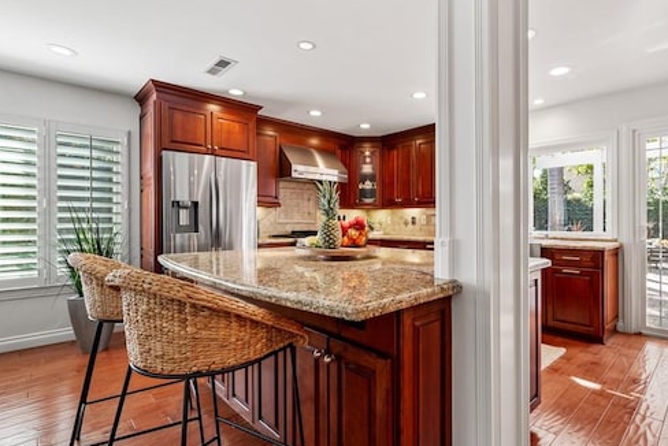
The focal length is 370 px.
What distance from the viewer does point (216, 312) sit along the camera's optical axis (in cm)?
113

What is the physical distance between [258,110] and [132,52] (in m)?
1.39

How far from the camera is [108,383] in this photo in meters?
2.74

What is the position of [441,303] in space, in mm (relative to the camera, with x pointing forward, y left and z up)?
(1302, -398, -293)

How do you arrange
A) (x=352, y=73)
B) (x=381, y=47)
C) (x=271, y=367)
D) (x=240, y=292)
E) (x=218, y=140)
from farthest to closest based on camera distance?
(x=218, y=140) → (x=352, y=73) → (x=381, y=47) → (x=271, y=367) → (x=240, y=292)

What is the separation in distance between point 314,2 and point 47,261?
338 centimetres

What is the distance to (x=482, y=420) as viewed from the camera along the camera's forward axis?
1.23 metres

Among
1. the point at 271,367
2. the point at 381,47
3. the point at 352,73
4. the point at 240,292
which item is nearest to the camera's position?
the point at 240,292

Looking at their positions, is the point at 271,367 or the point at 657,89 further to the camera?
the point at 657,89

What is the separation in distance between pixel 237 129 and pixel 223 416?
9.33 ft

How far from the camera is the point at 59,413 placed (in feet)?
7.80

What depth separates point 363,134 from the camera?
5515 mm

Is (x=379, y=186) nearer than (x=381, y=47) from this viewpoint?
No

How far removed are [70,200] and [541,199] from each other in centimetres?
503

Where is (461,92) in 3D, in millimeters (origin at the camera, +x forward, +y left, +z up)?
(1283, -471, 476)

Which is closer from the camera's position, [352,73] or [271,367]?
[271,367]

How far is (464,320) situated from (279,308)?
0.86 metres

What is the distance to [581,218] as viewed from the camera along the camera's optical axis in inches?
151

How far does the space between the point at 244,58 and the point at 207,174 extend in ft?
4.06

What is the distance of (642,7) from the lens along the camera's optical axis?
80.0 inches

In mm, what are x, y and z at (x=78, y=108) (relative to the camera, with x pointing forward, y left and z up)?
(3807, 2441, 1110)

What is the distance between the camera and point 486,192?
4.02ft

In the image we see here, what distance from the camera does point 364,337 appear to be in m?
1.29
